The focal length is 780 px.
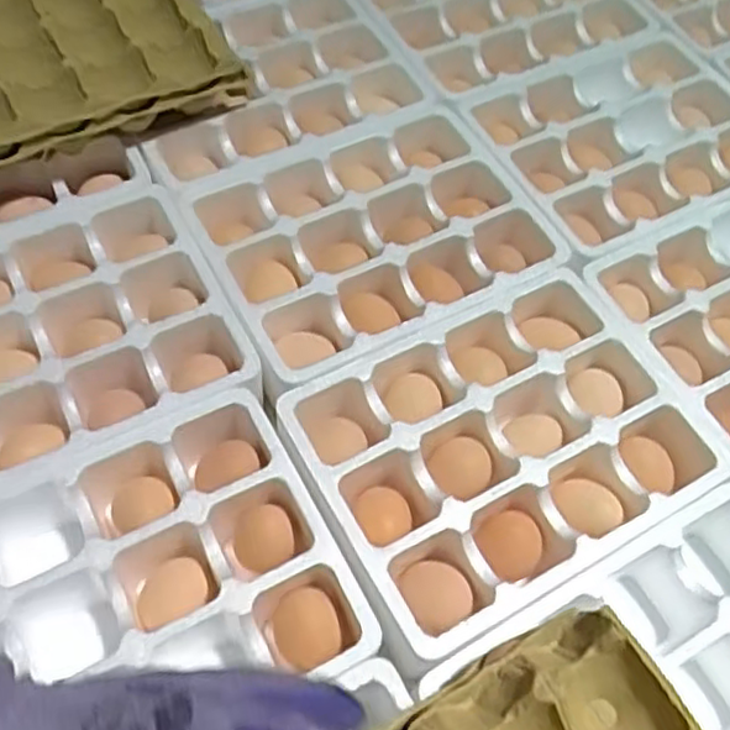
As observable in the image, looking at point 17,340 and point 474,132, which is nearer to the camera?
point 17,340

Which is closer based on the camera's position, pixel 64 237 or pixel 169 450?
pixel 169 450

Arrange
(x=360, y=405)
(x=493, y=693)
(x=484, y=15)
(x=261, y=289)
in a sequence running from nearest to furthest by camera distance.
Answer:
(x=493, y=693) < (x=360, y=405) < (x=261, y=289) < (x=484, y=15)

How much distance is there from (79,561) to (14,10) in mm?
403

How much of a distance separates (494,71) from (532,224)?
0.188 meters

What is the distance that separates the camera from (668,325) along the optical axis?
56.9 centimetres

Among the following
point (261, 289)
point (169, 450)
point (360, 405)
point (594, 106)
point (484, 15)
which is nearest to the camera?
point (169, 450)

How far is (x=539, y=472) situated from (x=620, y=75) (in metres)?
0.403

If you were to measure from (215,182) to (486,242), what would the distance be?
0.696ft

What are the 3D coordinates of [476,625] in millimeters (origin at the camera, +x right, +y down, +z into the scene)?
(62, 145, 439)

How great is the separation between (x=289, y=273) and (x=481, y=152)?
7.33 inches

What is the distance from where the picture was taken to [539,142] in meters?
0.633

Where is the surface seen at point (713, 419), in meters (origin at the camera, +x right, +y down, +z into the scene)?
(0.231, 0.036, 0.518)

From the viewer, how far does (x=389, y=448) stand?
0.488 meters

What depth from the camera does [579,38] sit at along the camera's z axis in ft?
2.363

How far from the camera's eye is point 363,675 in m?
0.425

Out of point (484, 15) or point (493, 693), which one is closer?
point (493, 693)

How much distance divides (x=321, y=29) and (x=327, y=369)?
331mm

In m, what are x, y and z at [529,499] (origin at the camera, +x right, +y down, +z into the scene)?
(0.104, 0.085, 0.496)

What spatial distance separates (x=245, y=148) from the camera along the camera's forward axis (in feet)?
2.056

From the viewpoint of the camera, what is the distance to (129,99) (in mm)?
546

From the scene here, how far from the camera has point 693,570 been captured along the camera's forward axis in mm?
475

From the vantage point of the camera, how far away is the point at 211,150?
616mm
